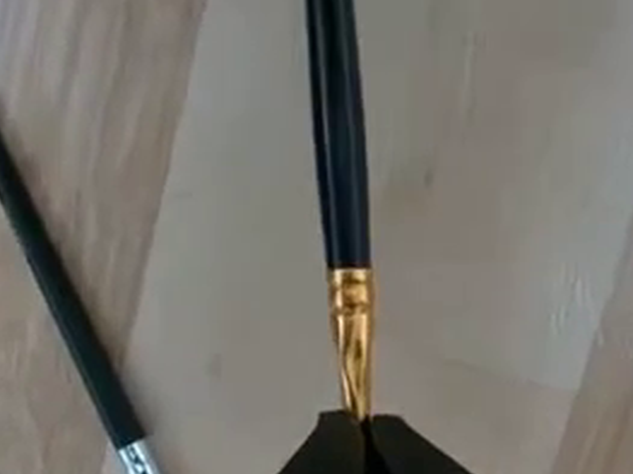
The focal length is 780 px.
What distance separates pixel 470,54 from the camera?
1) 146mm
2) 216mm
1
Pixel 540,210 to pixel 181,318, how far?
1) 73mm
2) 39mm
1
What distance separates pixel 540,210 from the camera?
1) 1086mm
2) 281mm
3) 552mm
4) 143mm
4
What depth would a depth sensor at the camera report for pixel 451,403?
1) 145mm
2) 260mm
1
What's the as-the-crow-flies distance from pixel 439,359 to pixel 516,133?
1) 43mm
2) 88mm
1
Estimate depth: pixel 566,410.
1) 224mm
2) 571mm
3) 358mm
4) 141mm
4
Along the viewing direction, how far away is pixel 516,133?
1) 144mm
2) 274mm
1
